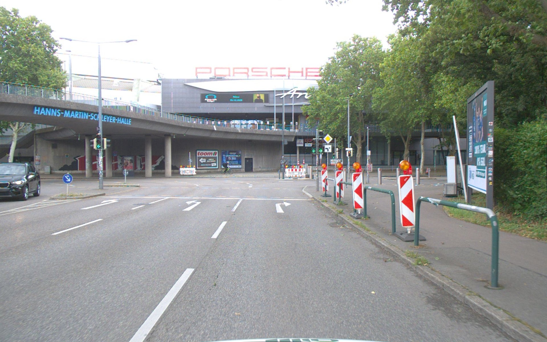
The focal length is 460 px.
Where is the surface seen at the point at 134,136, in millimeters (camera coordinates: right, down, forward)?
(-19526, -4058, 62757)

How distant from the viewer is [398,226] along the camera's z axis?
11.3m

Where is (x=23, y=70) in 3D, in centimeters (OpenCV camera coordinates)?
(-3042, -1118, 5507)

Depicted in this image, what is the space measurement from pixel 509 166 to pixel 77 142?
65.4 meters

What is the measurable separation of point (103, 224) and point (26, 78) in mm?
51951

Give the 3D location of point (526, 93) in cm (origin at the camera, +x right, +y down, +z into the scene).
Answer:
(1049, -299, 1940)

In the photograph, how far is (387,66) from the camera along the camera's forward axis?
89.3 feet

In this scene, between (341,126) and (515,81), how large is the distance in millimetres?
53386

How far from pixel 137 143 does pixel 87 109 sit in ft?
85.7

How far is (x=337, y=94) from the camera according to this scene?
65.6 metres

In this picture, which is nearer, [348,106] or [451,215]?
[451,215]

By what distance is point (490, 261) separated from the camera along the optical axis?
6.92 m

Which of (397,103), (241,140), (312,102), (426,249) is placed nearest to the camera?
(426,249)

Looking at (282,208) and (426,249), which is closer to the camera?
(426,249)

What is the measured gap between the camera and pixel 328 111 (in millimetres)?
64614

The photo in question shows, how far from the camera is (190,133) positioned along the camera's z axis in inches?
2394

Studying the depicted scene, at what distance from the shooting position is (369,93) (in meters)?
61.8

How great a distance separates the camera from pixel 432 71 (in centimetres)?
2233

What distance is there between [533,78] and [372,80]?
45730mm

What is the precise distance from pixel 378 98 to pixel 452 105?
22245 mm

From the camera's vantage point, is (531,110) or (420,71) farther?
(420,71)

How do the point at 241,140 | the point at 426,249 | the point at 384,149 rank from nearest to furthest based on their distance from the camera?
the point at 426,249 → the point at 241,140 → the point at 384,149

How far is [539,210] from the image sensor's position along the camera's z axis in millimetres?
10981
